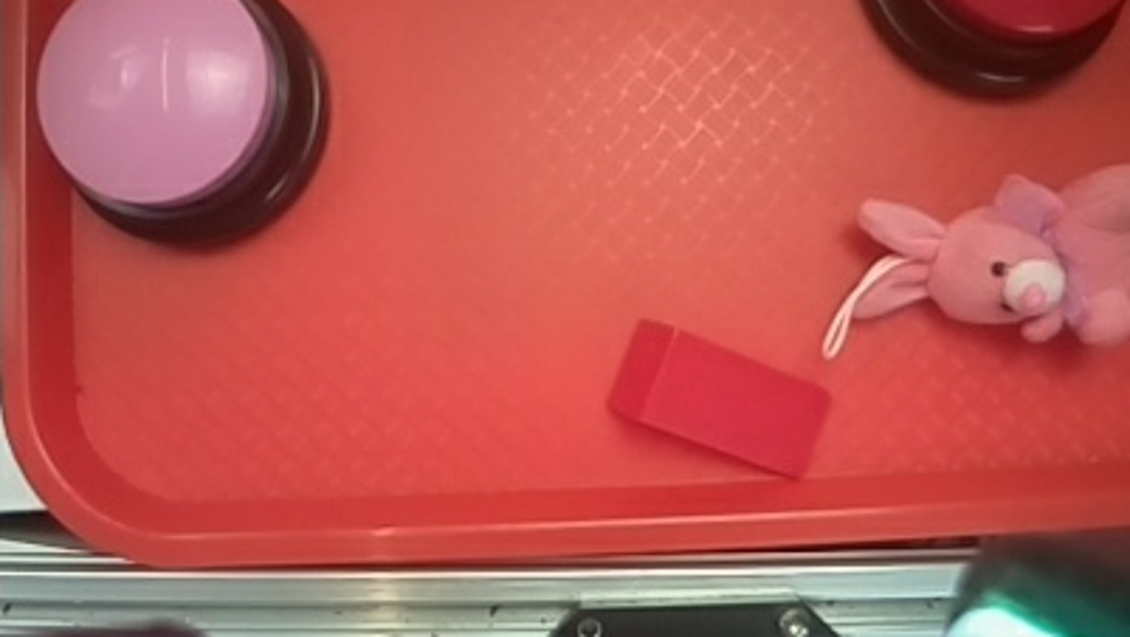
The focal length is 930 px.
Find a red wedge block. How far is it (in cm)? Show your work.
Position in the image: (722, 396)
Edges: (623, 364), (819, 437)
Size in pixels = sqrt((819 - 623)^2 + (437 - 364)^2) = 209 px
Physical size ≈ 6.5 cm
Depth = focal length * physical size / size in pixels = 930 * 6.5 / 209 = 28.9 cm
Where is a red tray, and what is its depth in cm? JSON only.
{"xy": [601, 525], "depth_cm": 28.0}
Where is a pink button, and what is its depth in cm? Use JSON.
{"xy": [164, 88], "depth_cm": 25.9}
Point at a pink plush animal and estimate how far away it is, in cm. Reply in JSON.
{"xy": [1010, 263], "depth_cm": 26.6}
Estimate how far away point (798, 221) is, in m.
0.294
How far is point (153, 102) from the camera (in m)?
0.259
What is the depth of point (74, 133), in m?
0.261
